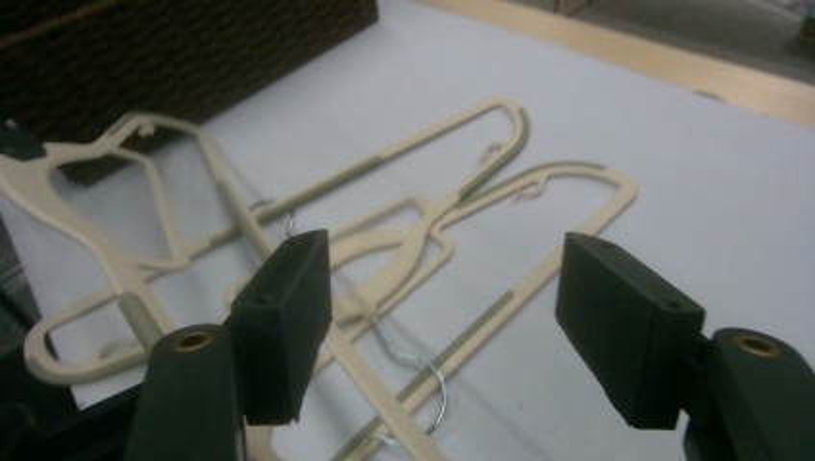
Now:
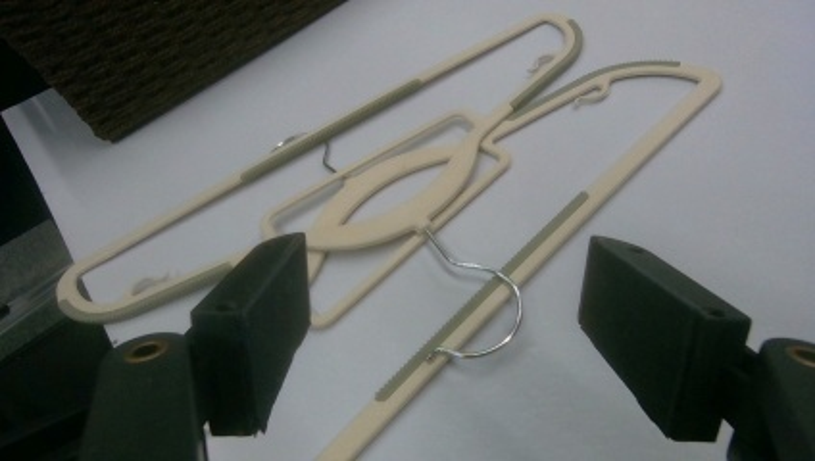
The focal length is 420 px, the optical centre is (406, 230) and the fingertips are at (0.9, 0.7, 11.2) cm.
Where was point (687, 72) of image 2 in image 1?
[611, 177]
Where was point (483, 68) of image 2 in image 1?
[439, 149]
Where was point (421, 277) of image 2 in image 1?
[365, 362]
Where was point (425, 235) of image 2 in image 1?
[371, 321]
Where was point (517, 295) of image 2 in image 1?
[443, 388]
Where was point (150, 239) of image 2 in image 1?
[118, 299]
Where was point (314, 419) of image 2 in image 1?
out of view
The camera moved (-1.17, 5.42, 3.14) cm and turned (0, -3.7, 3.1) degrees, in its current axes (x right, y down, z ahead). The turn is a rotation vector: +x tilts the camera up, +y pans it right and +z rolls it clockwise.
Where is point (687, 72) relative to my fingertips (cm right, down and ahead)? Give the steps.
Same point in image 1: (611, 177)
Lens distortion: small
Without the rotation = (611, 177) rotated by (0, 3.7, -3.1) degrees = (642, 163)
Shift in y = 163 - 72 = 91 px
Pixels from centre = 163 - 230 = -67 px
Depth = (focal length * move down - pixels from centre * move ahead) / shift = (420 * 5.42 - (-67) * 3.14) / 91 = (2276.4 - (-210.38)) / 91 = 2486.78 / 91 = 27.3 cm
Right of the camera ~ 18.4 cm
Down from the camera ~ -10.5 cm
From the fingertips = (right, down, depth) - fingertips = (18.4, -10.5, 27.3) - (0.9, 0.7, 11.2) = (17.5, -11.2, 16.1) cm
Between the fingers? no
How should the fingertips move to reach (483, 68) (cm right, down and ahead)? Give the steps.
Same point in image 1: (439, 149)
Lens distortion: small
Without the rotation = (439, 149) rotated by (0, 3.7, -3.1) degrees = (462, 146)
Shift in y = 146 - 68 = 78 px
Pixels from centre = 146 - 230 = -84 px
Depth = (focal length * move down - pixels from centre * move ahead) / shift = (420 * 5.42 - (-84) * 3.14) / 78 = (2276.4 - (-263.76)) / 78 = 2540.16 / 78 = 32.6 cm
Right of the camera = (x - centre x) * depth / focal length = (483 - 406) * 32.6 / 420 = 6.0 cm
Down from the camera = (y - centre y) * depth / focal length = (68 - 230) * 32.6 / 420 = -12.6 cm
From the fingertips = (right, down, depth) - fingertips = (6.0, -12.6, 32.6) - (0.9, 0.7, 11.2) = (5.1, -13.3, 21.4) cm
Between the fingers? no
